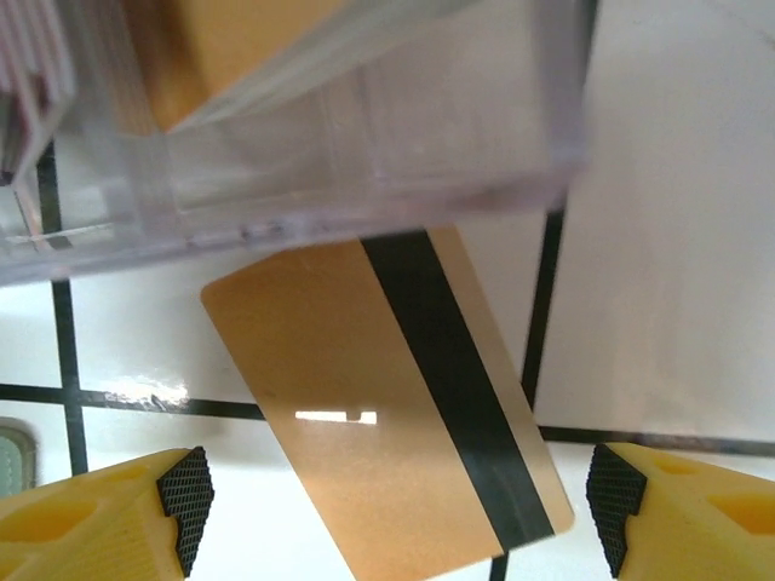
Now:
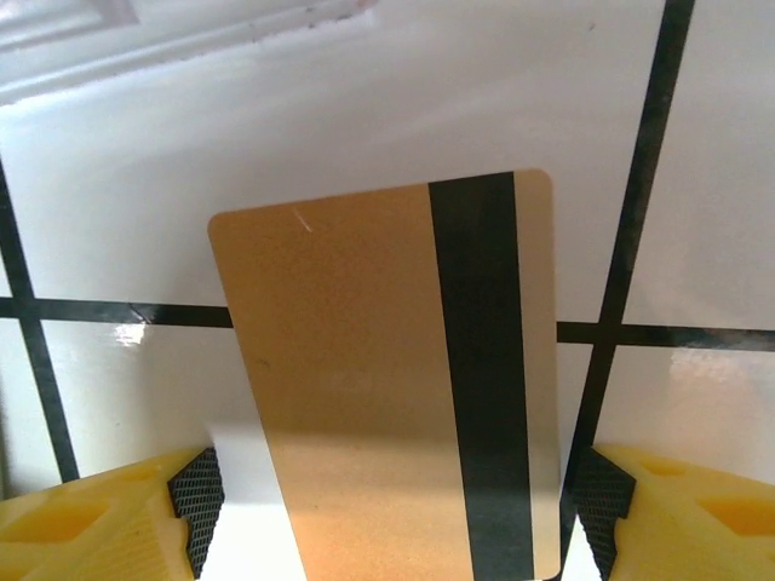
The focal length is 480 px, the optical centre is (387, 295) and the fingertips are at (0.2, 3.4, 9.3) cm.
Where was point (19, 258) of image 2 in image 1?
[73, 359]
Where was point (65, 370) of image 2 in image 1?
[96, 446]
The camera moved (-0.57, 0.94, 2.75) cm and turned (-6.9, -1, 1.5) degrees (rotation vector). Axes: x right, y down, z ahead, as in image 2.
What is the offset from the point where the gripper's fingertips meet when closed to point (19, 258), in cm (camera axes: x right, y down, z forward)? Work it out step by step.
In image 1: (73, 359)
Lens distortion: small
Corrected for the turn = (73, 359) rotated by (6.9, 1, -1.5) degrees = (89, 308)
Disparity in x = 89 − 19 = 70 px
Pixels from centre = 89 − 387 = -298 px
Depth = (focal length × move right − pixels from centre × move ahead) / disparity = (480 × (-0.57) − (-298) × 2.75) / 70 = (-273.6 − (-819.5)) / 70 = 545.9 / 70 = 7.8 cm
Right of the camera = (x − centre x) × depth / focal length = (19 − 387) × 7.8 / 480 = -6.0 cm
Down from the camera = (y − centre y) × depth / focal length = (258 − 295) × 7.8 / 480 = -0.6 cm
Offset = (right, down, depth) − fingertips = (-6.0, -0.6, 7.8) − (0.2, 3.4, 9.3) = (-6.2, -4.0, -1.5) cm
Is that point where the fingertips would close? no
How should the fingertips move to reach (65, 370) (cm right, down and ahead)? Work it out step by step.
In image 1: (96, 446)
Lens distortion: small
Corrected for the turn = (96, 446) rotated by (6.9, 1, -1.5) degrees = (119, 390)
Disparity in x = 119 − 65 = 54 px
Pixels from centre = 119 − 387 = -268 px
Depth = (focal length × move right − pixels from centre × move ahead) / disparity = (480 × (-0.57) − (-268) × 2.75) / 54 = (-273.6 − (-737)) / 54 = 463.4 / 54 = 8.6 cm
Right of the camera = (x − centre x) × depth / focal length = (65 − 387) × 8.6 / 480 = -5.8 cm
Down from the camera = (y − centre y) × depth / focal length = (370 − 295) × 8.6 / 480 = 1.3 cm
Offset = (right, down, depth) − fingertips = (-5.8, 1.3, 8.6) − (0.2, 3.4, 9.3) = (-6.0, -2.1, -0.7) cm
Is that point where the fingertips would close? no
